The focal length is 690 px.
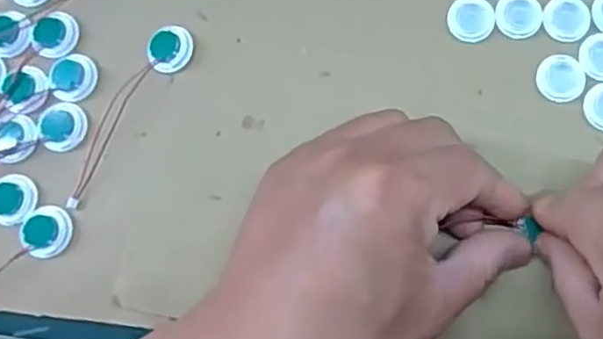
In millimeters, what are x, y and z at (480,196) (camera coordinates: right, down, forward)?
(74, 11, 279)

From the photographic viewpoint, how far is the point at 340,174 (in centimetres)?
26.4

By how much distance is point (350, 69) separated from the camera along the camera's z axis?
33.8cm

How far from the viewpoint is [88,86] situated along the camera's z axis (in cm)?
35.8

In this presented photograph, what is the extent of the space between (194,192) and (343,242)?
0.109 m

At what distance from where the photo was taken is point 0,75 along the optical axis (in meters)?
0.366

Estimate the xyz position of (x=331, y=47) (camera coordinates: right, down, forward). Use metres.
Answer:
(0.015, -0.060, 0.340)

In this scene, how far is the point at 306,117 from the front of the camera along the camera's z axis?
34.0 cm

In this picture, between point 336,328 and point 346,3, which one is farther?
point 346,3

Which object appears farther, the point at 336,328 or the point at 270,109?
the point at 270,109

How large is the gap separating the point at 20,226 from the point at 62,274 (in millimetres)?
30

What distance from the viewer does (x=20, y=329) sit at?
356 millimetres

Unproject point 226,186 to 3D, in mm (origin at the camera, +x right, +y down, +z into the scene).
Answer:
(-33, 7, 340)

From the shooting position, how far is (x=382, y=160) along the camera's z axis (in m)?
0.261

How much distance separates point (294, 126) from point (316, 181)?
0.075 m

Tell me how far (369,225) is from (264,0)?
5.74 inches

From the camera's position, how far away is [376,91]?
13.13 inches

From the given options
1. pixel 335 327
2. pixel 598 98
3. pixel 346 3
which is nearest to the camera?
pixel 335 327

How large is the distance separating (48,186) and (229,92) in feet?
0.308

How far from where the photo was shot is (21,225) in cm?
35.5

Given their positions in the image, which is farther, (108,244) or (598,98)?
(108,244)

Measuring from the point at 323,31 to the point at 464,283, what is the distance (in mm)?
140

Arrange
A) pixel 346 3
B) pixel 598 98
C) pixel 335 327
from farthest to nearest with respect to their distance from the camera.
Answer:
pixel 346 3 > pixel 598 98 > pixel 335 327
